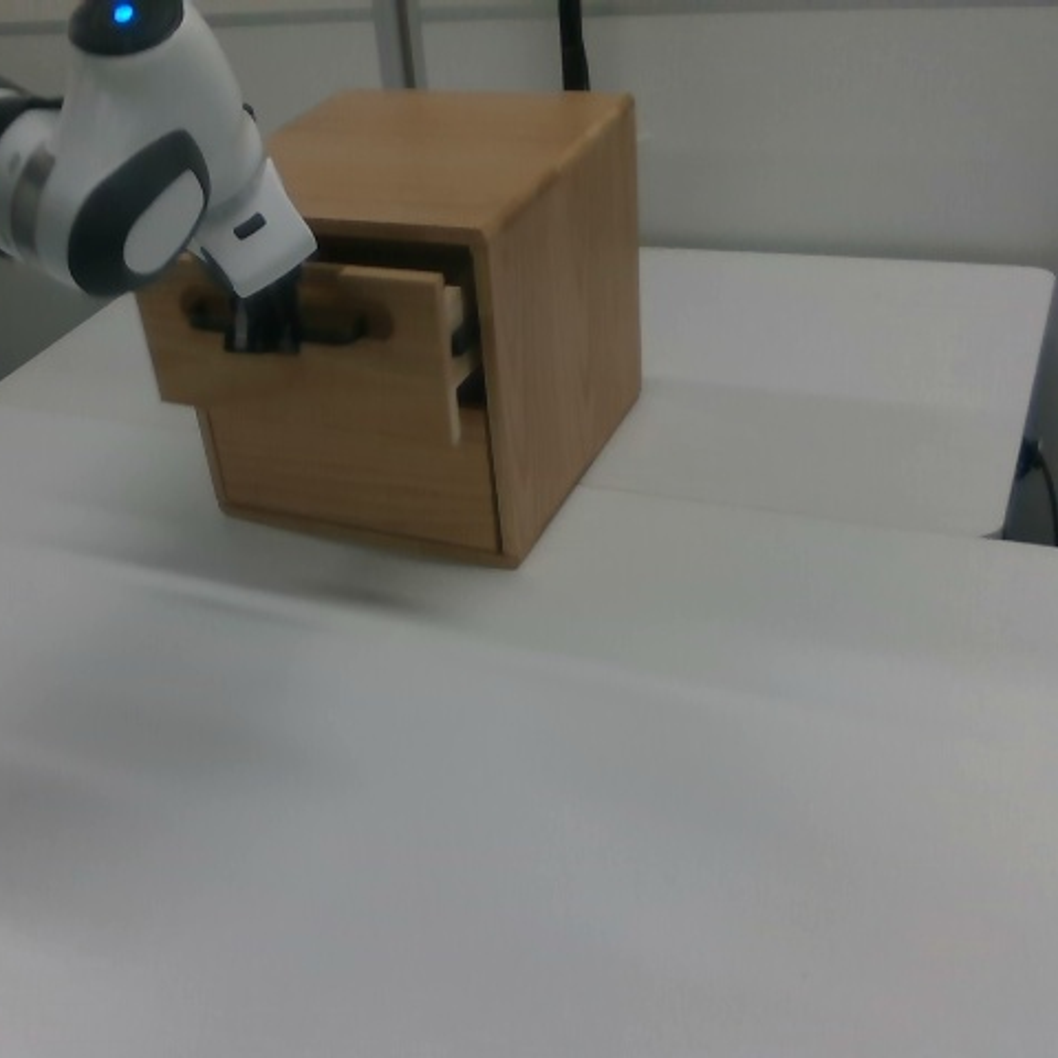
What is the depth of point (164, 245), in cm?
81.0
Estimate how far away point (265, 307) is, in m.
1.00
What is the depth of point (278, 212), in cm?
87.6
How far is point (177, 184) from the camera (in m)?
0.79
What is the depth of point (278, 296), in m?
1.00
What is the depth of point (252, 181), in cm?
87.2
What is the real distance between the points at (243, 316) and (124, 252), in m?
0.20
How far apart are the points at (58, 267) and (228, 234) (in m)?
0.13
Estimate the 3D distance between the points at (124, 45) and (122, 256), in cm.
11.8
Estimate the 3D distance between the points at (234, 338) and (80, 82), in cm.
25.8
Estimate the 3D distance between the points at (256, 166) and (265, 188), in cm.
1.5
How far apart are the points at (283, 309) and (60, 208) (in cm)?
27.2
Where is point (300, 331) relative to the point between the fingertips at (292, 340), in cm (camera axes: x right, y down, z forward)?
0.7, -0.7, -0.2
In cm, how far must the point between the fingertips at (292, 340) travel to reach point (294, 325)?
1.5
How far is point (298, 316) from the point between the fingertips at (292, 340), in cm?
2.8
